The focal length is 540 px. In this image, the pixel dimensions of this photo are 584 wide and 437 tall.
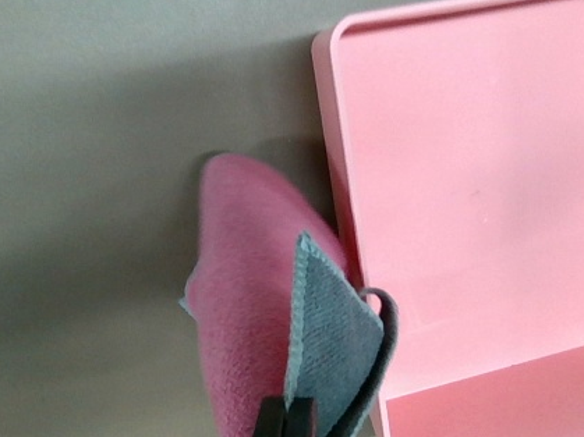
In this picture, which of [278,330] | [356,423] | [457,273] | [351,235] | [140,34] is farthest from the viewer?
[457,273]

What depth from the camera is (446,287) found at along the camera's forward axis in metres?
0.419

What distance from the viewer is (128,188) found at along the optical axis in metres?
0.359

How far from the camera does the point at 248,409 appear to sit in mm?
168

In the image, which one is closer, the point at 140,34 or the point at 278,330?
the point at 278,330

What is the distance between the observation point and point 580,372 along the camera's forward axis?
437 millimetres

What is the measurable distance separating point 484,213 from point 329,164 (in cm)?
13.0

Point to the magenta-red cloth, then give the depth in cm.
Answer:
[241, 311], 19.8 cm

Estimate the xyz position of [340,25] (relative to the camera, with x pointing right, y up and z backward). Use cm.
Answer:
(2.3, 8.8, -24.7)

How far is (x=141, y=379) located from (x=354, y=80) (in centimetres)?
26.7

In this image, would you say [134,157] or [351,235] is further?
[134,157]

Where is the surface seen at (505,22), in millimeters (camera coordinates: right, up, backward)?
(144, 132, -356)

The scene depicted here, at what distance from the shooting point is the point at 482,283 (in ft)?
1.391

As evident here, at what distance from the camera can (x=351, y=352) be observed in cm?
16.7

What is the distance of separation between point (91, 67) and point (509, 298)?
1.158ft

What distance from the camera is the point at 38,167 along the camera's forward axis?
346 mm

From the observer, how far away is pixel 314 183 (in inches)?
14.86

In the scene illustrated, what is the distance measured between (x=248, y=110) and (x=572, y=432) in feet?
1.093

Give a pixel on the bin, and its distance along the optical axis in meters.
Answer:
[510, 170], 0.394 meters
